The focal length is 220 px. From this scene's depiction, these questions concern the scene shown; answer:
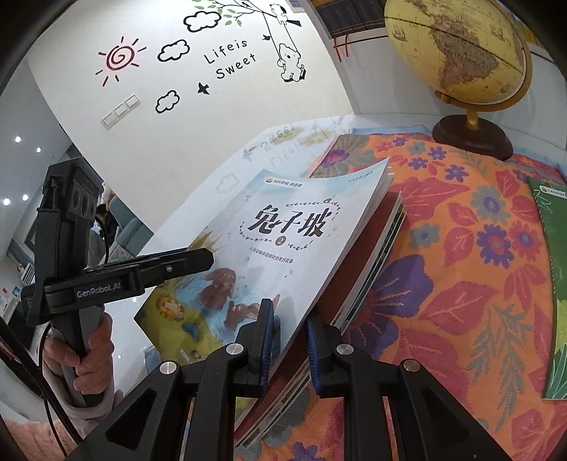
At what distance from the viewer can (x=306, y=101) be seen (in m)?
1.700

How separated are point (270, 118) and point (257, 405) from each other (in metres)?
1.815

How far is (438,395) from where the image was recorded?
1.83 inches

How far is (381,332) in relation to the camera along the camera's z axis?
12.9 cm

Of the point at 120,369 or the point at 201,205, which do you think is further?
the point at 201,205

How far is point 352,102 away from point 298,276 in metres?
0.454

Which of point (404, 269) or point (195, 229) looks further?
point (195, 229)

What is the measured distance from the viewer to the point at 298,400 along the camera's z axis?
123mm

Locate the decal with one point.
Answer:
(230,58)

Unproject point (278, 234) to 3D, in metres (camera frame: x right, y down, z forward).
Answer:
(-0.007, -0.014, 0.183)

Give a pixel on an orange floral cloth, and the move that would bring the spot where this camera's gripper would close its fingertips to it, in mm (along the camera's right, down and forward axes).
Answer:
[460,248], offset (137, -39, 3)

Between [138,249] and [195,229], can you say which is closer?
[195,229]

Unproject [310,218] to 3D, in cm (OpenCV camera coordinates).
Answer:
(2.0, -2.6, 17.4)

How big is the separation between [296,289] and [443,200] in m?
0.164

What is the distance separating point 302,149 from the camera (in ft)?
1.286

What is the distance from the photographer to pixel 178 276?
151mm

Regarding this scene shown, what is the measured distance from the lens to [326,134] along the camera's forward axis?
0.396m

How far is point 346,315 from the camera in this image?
132mm

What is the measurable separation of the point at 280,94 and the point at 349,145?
1.684 m
